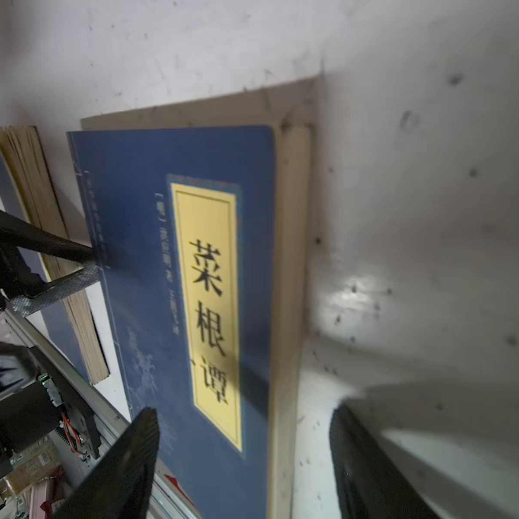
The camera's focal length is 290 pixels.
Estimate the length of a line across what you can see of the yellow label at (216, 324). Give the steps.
Actual size ≈ 9.0 cm
Opposite edges: (202, 188), (228, 439)
Size in pixels = √((228 − 202)² + (439 − 188)²) = 252 px
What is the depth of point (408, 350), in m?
0.075
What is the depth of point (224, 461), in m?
0.122
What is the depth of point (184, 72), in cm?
9.2
